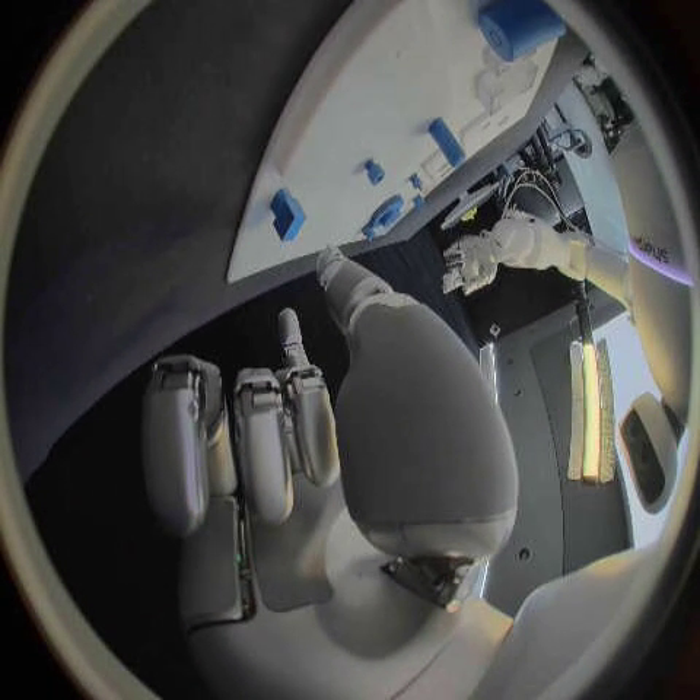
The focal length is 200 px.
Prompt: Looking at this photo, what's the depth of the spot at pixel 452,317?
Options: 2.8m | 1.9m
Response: 1.9m

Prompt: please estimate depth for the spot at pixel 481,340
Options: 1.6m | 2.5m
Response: 2.5m

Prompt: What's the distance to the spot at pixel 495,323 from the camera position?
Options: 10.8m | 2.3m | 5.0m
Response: 2.3m

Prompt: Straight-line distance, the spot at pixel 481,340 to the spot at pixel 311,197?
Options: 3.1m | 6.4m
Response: 3.1m

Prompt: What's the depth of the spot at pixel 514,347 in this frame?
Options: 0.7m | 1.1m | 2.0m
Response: 2.0m

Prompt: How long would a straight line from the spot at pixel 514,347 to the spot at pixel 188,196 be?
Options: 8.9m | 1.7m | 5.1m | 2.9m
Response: 2.9m

